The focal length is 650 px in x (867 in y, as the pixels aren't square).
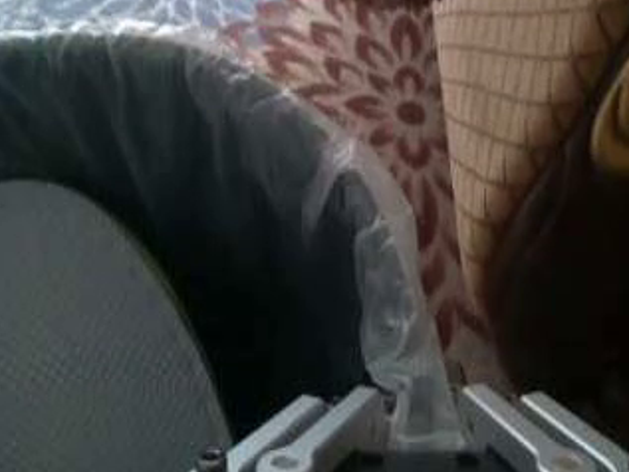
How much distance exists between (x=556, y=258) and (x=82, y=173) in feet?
1.21

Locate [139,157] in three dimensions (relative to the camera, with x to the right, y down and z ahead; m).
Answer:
(-0.061, -0.021, 0.235)

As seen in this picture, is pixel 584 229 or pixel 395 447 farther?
pixel 584 229

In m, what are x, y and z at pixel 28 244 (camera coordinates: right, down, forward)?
(-0.102, 0.002, 0.243)

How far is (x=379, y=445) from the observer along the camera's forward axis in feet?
0.51

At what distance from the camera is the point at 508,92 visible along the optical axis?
50.7cm

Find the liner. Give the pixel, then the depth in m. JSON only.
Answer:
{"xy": [397, 278], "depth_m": 0.174}

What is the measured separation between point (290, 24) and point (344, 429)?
0.81 meters

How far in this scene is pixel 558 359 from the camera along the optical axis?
55.0cm

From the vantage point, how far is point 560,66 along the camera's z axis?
17.15 inches

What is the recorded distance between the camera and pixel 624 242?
0.47m

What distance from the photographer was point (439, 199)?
73.5 centimetres

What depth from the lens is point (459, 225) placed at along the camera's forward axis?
0.57 metres

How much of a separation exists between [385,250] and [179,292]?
107mm

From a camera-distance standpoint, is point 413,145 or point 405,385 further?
point 413,145

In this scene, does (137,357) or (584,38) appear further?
(584,38)

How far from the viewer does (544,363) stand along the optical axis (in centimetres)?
55.8

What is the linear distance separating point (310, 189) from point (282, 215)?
0.02 meters
